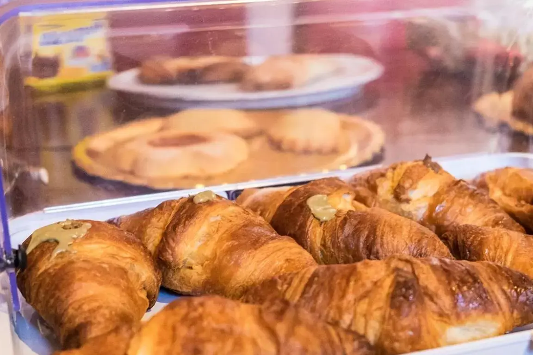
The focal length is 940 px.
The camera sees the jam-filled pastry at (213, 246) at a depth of 56 cm.
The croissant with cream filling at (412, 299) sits 48 cm from the camera.
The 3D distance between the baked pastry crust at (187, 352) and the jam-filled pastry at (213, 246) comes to 13 cm.
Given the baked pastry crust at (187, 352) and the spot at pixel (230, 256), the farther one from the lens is the spot at pixel (230, 256).
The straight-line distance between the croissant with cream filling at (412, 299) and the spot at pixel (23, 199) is 30 cm.
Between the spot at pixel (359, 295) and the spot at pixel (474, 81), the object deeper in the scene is the spot at pixel (474, 81).
